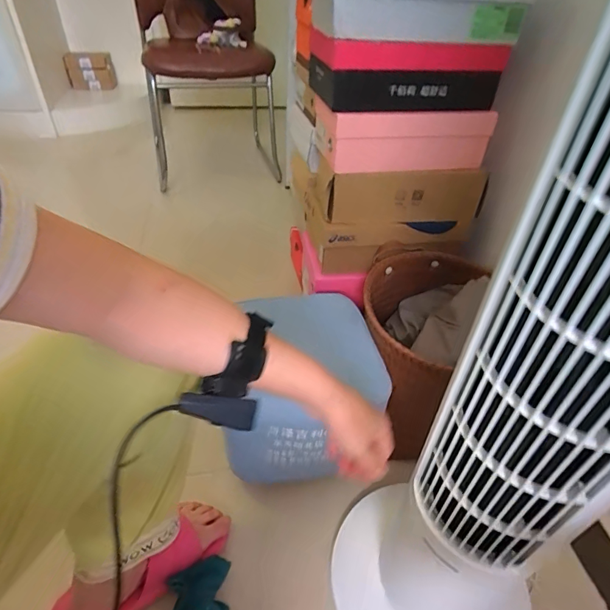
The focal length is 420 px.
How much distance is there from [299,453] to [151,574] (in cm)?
25.8

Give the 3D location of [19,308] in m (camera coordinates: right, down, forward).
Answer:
(-0.196, 0.003, 0.285)

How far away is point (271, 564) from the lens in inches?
35.14

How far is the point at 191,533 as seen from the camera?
2.062 feet

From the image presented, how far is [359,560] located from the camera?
642 mm

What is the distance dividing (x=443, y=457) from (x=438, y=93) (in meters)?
0.624

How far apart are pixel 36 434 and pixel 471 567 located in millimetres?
420

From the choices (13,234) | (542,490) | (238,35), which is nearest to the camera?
(13,234)

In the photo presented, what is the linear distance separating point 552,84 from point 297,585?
111.8 cm

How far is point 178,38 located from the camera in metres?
1.662

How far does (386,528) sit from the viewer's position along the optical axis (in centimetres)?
67.0

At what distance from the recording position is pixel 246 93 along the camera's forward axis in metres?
2.354

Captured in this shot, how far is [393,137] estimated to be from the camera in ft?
2.430

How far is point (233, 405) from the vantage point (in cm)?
37.3

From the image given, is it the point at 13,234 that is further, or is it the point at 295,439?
the point at 295,439

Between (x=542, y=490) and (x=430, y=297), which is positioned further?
(x=430, y=297)

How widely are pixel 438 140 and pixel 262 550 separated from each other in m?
0.908

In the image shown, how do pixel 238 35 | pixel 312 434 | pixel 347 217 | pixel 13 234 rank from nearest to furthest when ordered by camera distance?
pixel 13 234 → pixel 312 434 → pixel 347 217 → pixel 238 35

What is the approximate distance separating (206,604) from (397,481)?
0.374m

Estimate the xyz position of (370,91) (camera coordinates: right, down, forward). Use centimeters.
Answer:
(10.5, -34.5, 67.1)

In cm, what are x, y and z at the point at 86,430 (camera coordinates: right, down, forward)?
(-19.8, 11.4, 37.7)

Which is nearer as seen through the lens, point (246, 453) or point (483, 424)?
point (483, 424)

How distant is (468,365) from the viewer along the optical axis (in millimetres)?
326
